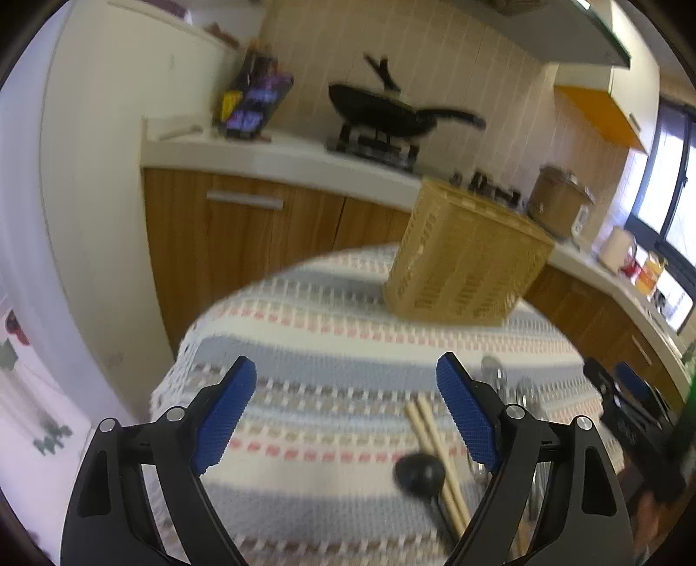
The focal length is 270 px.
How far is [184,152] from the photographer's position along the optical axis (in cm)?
35.2

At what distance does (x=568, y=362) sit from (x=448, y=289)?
0.285 metres

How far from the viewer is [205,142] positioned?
35.1 centimetres

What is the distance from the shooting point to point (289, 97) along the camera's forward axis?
2.513 ft

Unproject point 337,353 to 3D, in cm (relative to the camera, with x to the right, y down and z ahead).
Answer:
(-0.9, 5.9, 24.0)

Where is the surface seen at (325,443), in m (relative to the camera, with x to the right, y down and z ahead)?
(-0.015, 0.111, 0.169)

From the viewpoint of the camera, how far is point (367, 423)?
0.190 m

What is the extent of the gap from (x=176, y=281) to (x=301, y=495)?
0.549 metres

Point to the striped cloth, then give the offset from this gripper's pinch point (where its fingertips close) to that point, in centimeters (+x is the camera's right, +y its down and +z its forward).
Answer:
(313, 330), offset (-3.2, 0.5, 12.4)

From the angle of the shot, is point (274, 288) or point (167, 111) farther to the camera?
point (167, 111)

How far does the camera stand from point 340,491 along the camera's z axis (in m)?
0.142

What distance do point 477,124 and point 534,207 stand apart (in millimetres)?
678

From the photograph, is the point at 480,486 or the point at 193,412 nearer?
the point at 193,412

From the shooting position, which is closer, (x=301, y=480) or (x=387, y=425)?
(x=301, y=480)

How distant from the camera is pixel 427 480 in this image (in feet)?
0.479

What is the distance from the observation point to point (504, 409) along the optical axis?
0.068m

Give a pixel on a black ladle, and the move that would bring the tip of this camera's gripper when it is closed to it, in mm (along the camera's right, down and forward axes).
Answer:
(419, 472), offset (51, 94, 20)

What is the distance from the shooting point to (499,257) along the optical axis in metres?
0.252

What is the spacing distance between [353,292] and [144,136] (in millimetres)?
459
